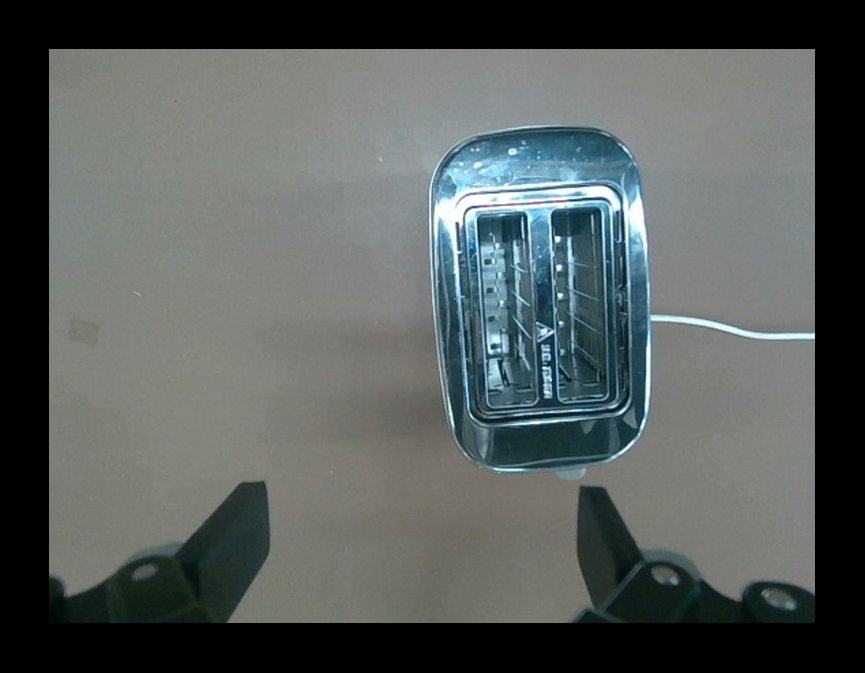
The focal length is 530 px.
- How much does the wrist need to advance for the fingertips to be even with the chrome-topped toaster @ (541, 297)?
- 21.7 centimetres
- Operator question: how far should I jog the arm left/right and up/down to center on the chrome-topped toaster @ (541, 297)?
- right 6.9 centimetres; up 4.1 centimetres
